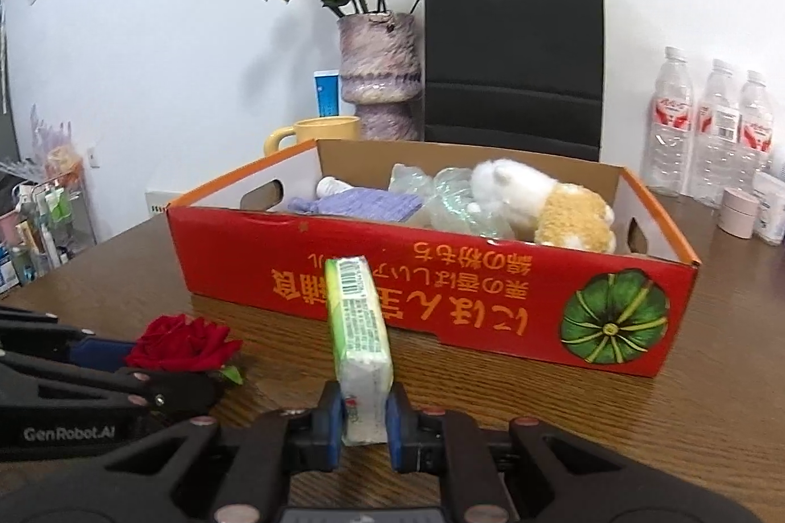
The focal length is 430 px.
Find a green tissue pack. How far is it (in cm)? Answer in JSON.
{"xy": [361, 336], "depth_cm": 13.2}
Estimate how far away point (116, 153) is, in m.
1.25
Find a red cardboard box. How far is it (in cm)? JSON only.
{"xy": [420, 301], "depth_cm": 22.9}
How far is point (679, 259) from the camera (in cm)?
17.9
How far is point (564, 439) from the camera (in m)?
0.08
